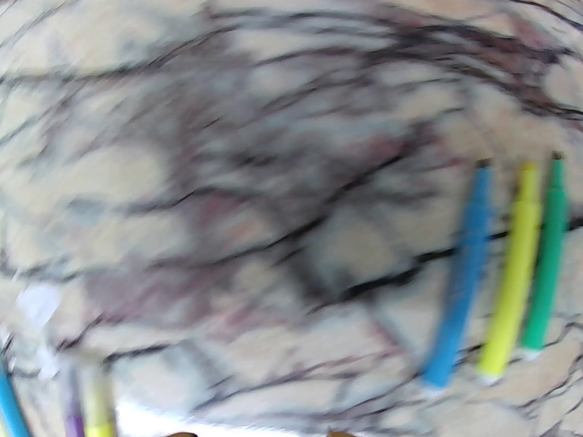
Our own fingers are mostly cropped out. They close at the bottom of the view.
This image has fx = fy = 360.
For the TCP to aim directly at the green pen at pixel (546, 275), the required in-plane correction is 15.2 centimeters right and 0.5 centimeters up.
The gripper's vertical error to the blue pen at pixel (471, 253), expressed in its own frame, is 1.5 centimeters up.
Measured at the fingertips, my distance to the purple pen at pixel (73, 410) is 15.1 centimeters.
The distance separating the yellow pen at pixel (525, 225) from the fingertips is 15.6 centimeters.
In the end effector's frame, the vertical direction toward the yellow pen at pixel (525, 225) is up.
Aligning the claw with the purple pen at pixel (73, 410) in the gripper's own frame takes 11.7 centimeters left and 8.2 centimeters down.
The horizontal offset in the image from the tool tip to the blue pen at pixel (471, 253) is 9.7 centimeters right.
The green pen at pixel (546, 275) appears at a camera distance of 14.3 centimeters.
